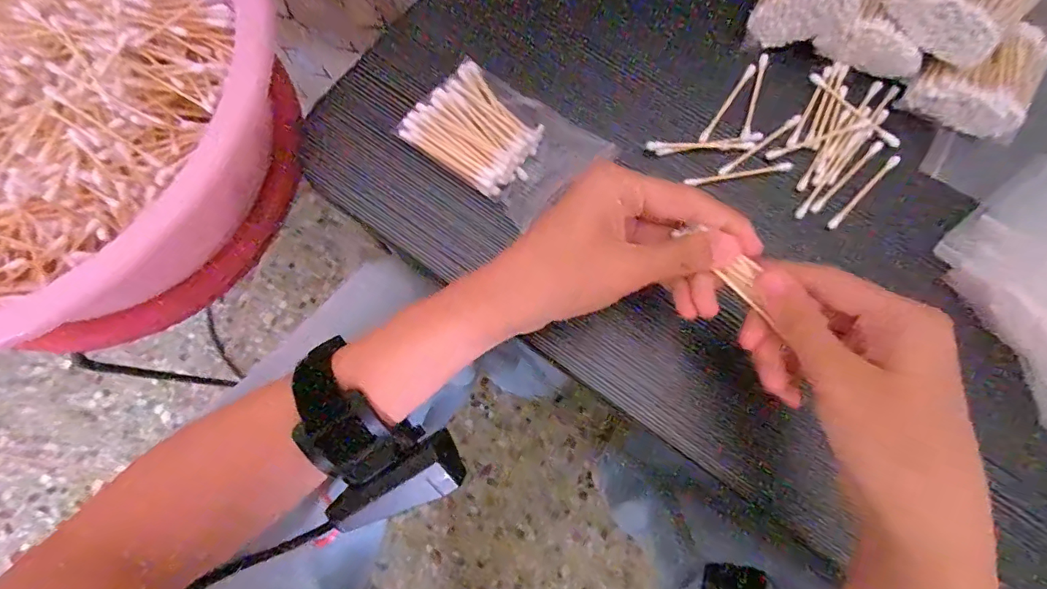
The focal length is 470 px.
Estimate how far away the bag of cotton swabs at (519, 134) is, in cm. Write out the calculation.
Endpoints: (436, 86), (567, 187)
True size ≈ 10.2 cm
Size in the image = √((567 - 436)² + (187 - 86)²) = 165 px
Depth = focal length × true size / size in the image = 470 × 10.2 / 165 = 29.1 cm
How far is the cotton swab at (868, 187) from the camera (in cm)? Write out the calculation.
Endpoints: (899, 155), (828, 229)
True size ≈ 6.3 cm
Size in the image = √((899 - 828)² + (229 - 155)²) = 103 px
Depth = focal length × true size / size in the image = 470 × 6.3 / 103 = 28.7 cm
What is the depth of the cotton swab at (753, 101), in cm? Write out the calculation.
Endpoints: (767, 53), (747, 140)
True size ≈ 5.8 cm
Size in the image = √((767 - 747)² + (140 - 53)²) = 89 px
Depth = focal length × true size / size in the image = 470 × 5.8 / 89 = 30.6 cm
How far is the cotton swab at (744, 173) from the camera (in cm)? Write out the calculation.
Endpoints: (683, 183), (793, 165)
True size ≈ 6.9 cm
Size in the image = √((793 - 683)² + (183 - 165)²) = 111 px
Depth = focal length × true size / size in the image = 470 × 6.9 / 111 = 29.2 cm
